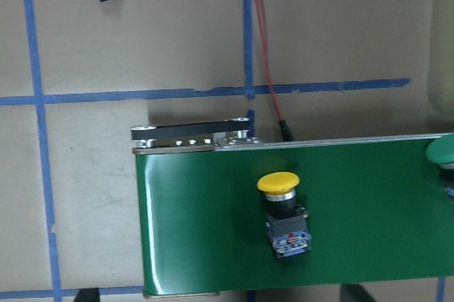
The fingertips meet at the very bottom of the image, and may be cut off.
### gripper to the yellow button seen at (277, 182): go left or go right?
Right.

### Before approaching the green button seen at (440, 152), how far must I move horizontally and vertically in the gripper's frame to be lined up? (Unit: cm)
Right 24 cm and up 3 cm.

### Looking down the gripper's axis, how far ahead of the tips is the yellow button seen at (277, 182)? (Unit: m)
0.22 m.

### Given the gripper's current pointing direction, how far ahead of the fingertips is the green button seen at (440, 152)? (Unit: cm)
23 cm.

